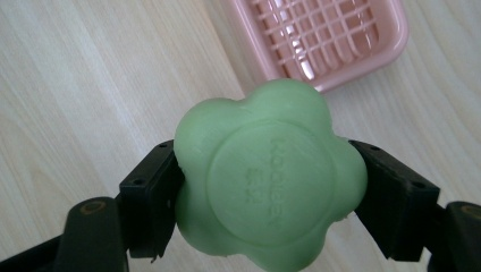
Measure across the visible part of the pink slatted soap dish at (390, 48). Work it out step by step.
Actual size: about 8.3 cm
Edges: (251, 45), (403, 45)
Apparent size = 403 - 251 = 152 px
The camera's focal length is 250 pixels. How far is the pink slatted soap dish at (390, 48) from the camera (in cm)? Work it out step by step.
Distance from the camera = focal length * actual size / apparent size = 250 * 8.3 / 152 = 13.7 cm
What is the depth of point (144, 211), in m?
0.065
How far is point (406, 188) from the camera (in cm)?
6.5
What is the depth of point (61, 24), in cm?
16.2
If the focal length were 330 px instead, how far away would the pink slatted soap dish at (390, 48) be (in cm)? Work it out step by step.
Distance from the camera = focal length * actual size / apparent size = 330 * 8.3 / 152 = 18.0 cm
